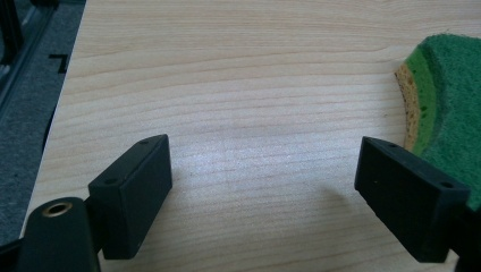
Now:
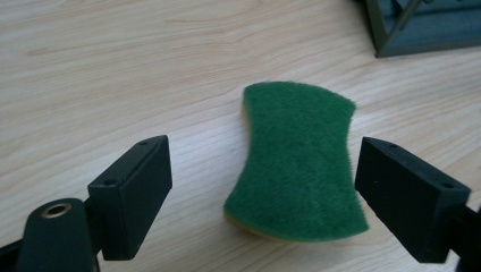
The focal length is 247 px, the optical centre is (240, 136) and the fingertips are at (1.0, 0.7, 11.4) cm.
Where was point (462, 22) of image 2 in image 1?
out of view
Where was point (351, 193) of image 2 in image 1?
out of view
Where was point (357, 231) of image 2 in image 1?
out of view
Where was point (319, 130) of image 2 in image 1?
out of view
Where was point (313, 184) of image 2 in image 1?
out of view
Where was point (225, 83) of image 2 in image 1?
[372, 40]
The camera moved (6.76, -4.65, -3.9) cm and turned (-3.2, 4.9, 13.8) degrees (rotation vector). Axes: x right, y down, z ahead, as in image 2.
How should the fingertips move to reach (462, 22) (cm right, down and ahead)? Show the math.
Match in image 1: out of view, so can't triangulate
Estimated depth ≈ 22.6 cm
Right of the camera = (x - centre x) × depth / focal length = (462 - 240) × 22.6 / 247 = 20.3 cm
Down from the camera = (y - centre y) × depth / focal length = (22 - 136) × 22.6 / 247 = -10.4 cm
From the fingertips = (right, down, depth) - fingertips = (20.3, -10.4, 22.6) - (1.0, 0.7, 11.4) = (19.3, -11.1, 11.2) cm
Between the fingers? no
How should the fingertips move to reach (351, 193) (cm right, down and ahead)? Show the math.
Match in image 1: out of view, so can't triangulate
Estimated depth ≈ 13.7 cm
Right of the camera = (x - centre x) × depth / focal length = (351 - 240) × 13.7 / 247 = 6.2 cm
Down from the camera = (y - centre y) × depth / focal length = (193 - 136) × 13.7 / 247 = 3.2 cm
From the fingertips = (right, down, depth) - fingertips = (6.2, 3.2, 13.7) - (1.0, 0.7, 11.4) = (5.2, 2.5, 2.3) cm
Between the fingers? no
